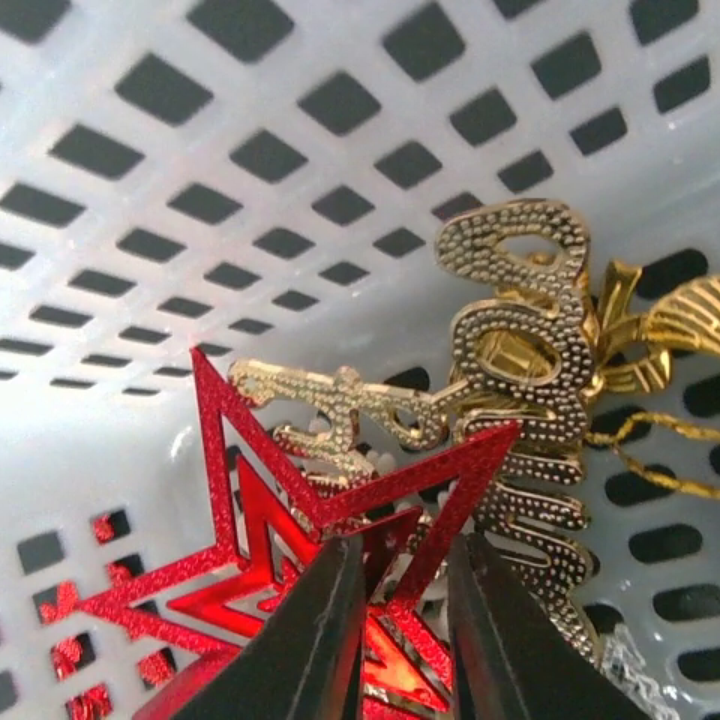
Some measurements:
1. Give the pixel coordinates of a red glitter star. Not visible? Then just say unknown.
(278, 518)
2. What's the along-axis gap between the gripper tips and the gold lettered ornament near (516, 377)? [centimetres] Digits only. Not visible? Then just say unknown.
0.7
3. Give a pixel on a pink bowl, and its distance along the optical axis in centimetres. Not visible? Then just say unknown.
unknown
